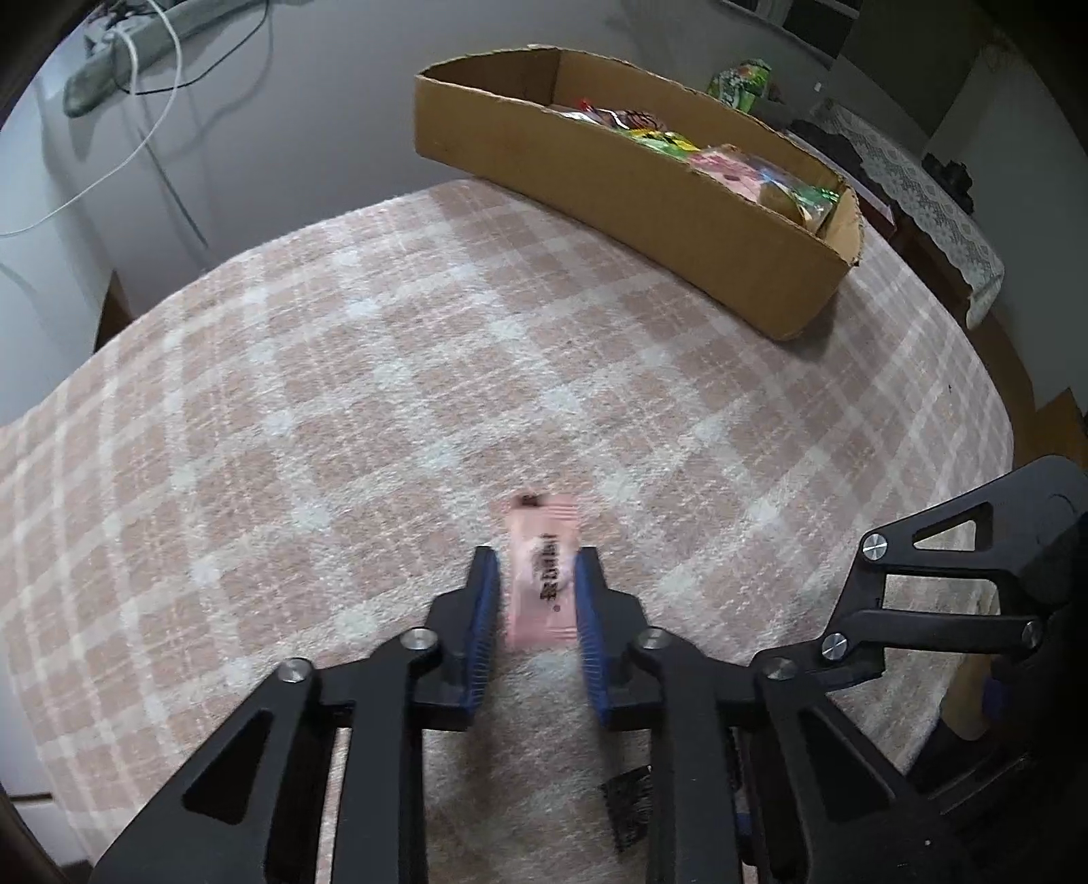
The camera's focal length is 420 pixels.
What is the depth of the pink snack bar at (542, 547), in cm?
13.5
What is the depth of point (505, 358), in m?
0.157
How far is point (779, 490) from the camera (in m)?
0.150
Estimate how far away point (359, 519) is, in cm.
12.5
